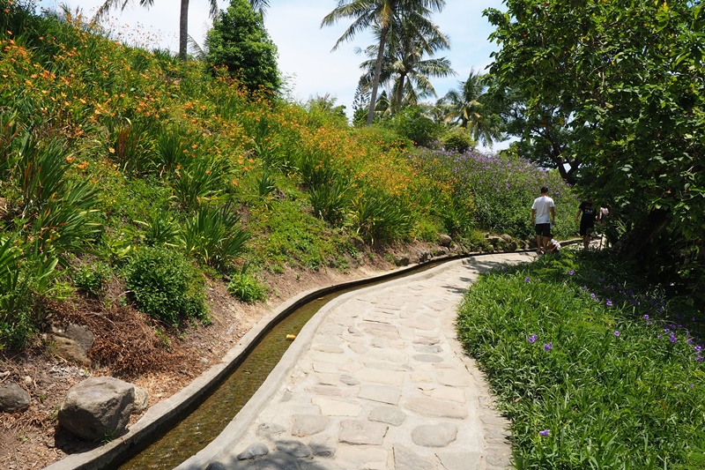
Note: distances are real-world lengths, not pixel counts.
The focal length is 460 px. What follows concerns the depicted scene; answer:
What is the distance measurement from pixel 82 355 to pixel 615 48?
8667mm

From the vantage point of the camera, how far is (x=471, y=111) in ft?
140

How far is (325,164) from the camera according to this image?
10.4 m

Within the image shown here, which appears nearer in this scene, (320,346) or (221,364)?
(221,364)

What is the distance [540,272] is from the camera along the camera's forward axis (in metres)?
7.79

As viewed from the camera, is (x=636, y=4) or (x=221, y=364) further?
(x=636, y=4)

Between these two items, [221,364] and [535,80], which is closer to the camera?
[221,364]

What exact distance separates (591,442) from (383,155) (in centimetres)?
1280

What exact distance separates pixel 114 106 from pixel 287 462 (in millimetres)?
5828

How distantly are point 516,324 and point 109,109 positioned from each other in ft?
20.2

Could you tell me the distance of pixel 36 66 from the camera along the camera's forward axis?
5855mm

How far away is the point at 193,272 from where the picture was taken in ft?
17.6

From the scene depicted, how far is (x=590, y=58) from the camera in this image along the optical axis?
7.54 meters

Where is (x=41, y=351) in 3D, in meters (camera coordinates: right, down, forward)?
(-2.33, 0.87, 3.47)

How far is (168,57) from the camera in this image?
12.9 meters

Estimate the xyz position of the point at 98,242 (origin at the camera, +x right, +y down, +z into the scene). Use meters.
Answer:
(-2.61, 0.07, 4.74)

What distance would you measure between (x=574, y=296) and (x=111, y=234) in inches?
236

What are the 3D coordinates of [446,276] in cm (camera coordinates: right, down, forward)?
(210, 93, 1032)

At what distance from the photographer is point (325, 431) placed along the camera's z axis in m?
3.64

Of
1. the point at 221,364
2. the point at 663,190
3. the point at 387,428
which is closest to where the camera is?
the point at 387,428

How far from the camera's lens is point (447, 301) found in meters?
8.06

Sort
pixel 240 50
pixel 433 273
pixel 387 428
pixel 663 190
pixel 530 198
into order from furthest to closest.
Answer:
pixel 530 198 > pixel 240 50 > pixel 433 273 > pixel 663 190 > pixel 387 428

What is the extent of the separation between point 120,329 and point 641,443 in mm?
4256
